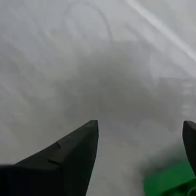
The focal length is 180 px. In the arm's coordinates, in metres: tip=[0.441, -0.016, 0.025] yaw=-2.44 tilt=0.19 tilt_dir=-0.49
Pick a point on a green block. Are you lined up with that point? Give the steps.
Green block: pixel (168, 179)
Spot straight below the gripper: (141, 117)
Offset right in the image: about 0.021 m
Offset up in the image: about -0.045 m
Image right, in the arm's axes = (cos(yaw), sin(yaw)) = (cos(-2.44), sin(-2.44)) = (-0.764, -0.645)
Image up, in the arm's axes = (-sin(yaw), cos(yaw)) = (0.645, -0.764)
Move = offset right * image right + offset up * image up = 0.021 * (-0.764, -0.645) + (-0.045) * (0.645, -0.764) = (-0.045, 0.021) m
Goal = tip + move = (0.441, -0.016) + (-0.045, 0.021) = (0.396, 0.005) m
Distance to move = sqrt((-0.045)^2 + 0.021^2) = 0.050 m
Lined up (within 0.02 m)? 0.050 >= 0.02, so no
